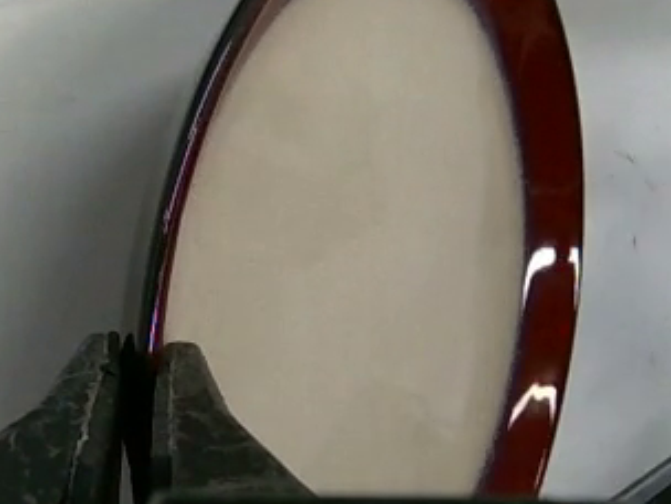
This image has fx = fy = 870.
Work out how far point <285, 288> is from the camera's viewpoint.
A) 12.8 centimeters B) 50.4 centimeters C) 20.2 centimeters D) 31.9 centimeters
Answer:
C)
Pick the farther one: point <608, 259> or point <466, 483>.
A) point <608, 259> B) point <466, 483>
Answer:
A)
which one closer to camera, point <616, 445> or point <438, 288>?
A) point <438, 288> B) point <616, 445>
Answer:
A)
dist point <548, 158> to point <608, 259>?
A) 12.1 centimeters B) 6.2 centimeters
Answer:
A)
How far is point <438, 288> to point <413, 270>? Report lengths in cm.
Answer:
1.2 centimeters
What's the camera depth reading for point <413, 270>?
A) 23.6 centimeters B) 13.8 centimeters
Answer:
A)
